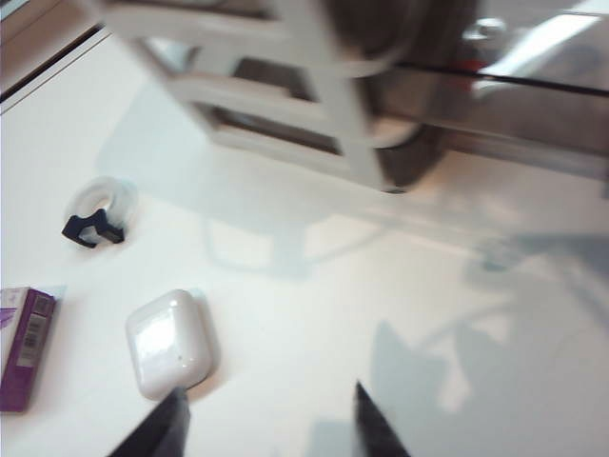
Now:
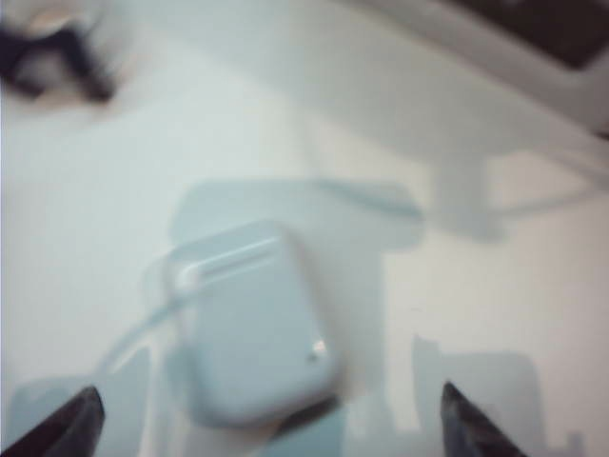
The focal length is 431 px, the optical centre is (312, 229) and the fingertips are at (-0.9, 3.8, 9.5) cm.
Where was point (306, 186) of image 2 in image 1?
[208, 265]
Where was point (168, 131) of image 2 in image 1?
[145, 249]
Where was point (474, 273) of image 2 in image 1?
[292, 300]
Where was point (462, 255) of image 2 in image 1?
[287, 289]
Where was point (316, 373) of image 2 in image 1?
[181, 365]
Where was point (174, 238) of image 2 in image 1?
[134, 306]
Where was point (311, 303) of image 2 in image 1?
[188, 330]
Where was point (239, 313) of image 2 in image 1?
[155, 341]
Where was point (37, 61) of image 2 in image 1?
[89, 228]
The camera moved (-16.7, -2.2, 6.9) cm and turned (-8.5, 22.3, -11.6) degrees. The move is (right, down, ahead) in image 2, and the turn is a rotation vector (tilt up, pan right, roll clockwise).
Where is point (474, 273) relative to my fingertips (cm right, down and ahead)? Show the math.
In image 1: (292, 300)
Lens distortion: small
With the camera's turn undone = (292, 300) rotated by (8.5, -22.3, 11.6) degrees = (105, 215)
Disparity in x = 105 - 474 = -369 px
Pixels from centre = 105 - 312 = -207 px
Depth = (focal length * move right - pixels from centre * move ahead) / disparity = (431 * (-16.7) - (-207) * 6.9) / (-369) = (-7197.7 - (-1428.3)) / (-369) = -5769.4 / (-369) = 15.6 cm
Right of the camera = (x - centre x) * depth / focal length = (474 - 312) * 15.6 / 431 = 5.9 cm
Down from the camera = (y - centre y) * depth / focal length = (273 - 229) * 15.6 / 431 = 1.6 cm
From the fingertips = (right, down, depth) - fingertips = (5.9, 1.6, 15.6) - (-0.9, 3.8, 9.5) = (6.8, -2.2, 6.1) cm
Would closing now pinch that exact spot? no
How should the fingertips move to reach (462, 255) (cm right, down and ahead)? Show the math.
In image 1: (287, 289)
Lens distortion: small
With the camera's turn undone = (287, 289) rotated by (8.5, -22.3, 11.6) degrees = (101, 202)
Disparity in x = 101 - 462 = -361 px
Pixels from centre = 101 - 312 = -211 px
Depth = (focal length * move right - pixels from centre * move ahead) / disparity = (431 * (-16.7) - (-211) * 6.9) / (-361) = (-7197.7 - (-1455.9)) / (-361) = -5741.8 / (-361) = 15.9 cm
Right of the camera = (x - centre x) * depth / focal length = (462 - 312) * 15.9 / 431 = 5.5 cm
Down from the camera = (y - centre y) * depth / focal length = (255 - 229) * 15.9 / 431 = 1.0 cm
From the fingertips = (right, down, depth) - fingertips = (5.5, 1.0, 15.9) - (-0.9, 3.8, 9.5) = (6.4, -2.8, 6.4) cm
Would closing now pinch that exact spot? no
